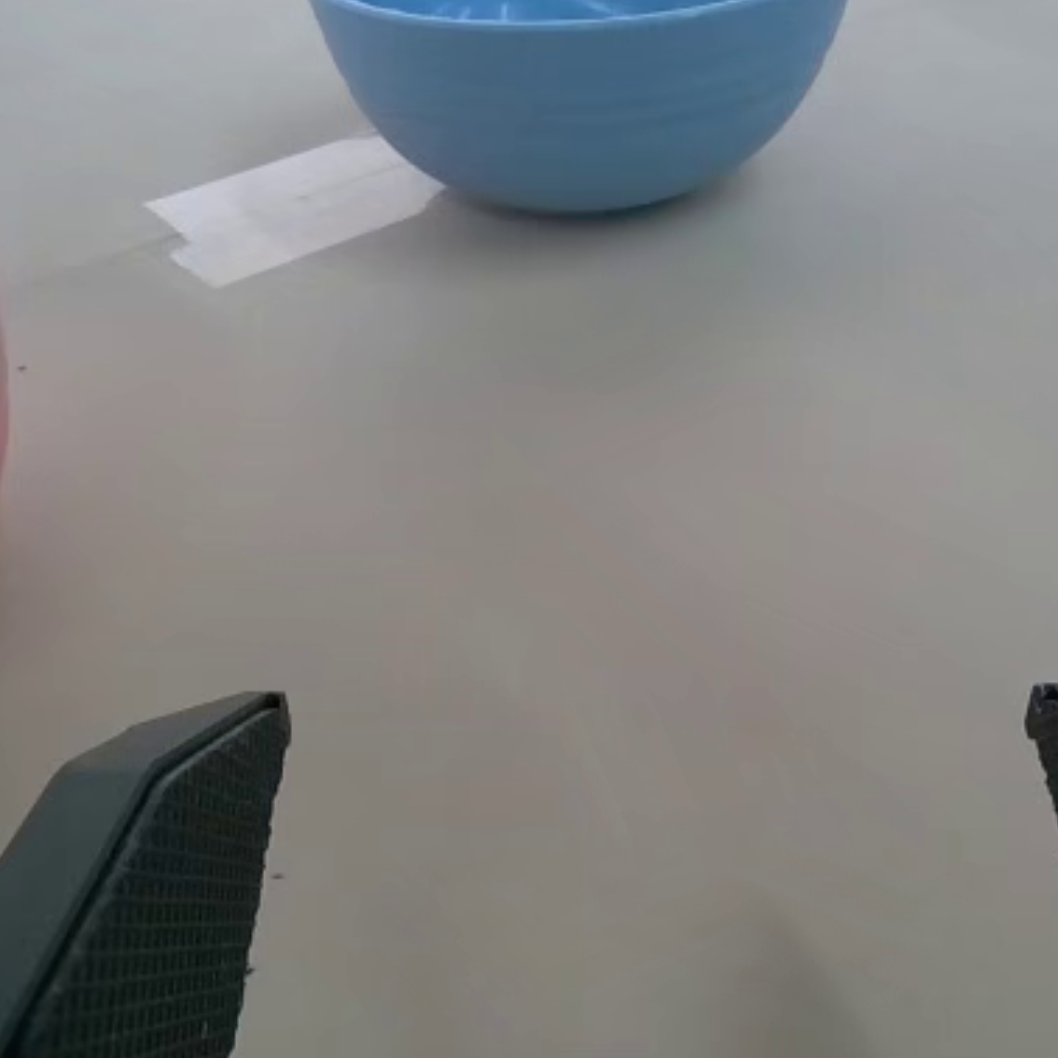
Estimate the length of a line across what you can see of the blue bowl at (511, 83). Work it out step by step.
Real span ≈ 11.0 cm
Edges: (345, 83), (810, 83)
Span in pixels = 810 - 345 = 465 px
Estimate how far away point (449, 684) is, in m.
0.181
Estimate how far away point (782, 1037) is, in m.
0.132
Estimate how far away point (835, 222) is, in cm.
28.6
